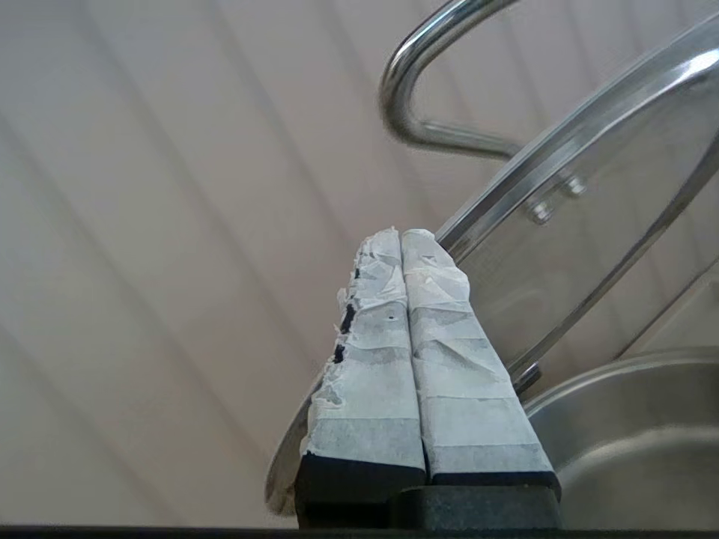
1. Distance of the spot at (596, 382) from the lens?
39.1 cm
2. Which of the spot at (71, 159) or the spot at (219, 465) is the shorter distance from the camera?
the spot at (71, 159)
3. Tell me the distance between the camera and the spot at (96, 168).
30.1 cm
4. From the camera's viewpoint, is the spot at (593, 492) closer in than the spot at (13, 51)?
no
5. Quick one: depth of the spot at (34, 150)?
28.6 cm
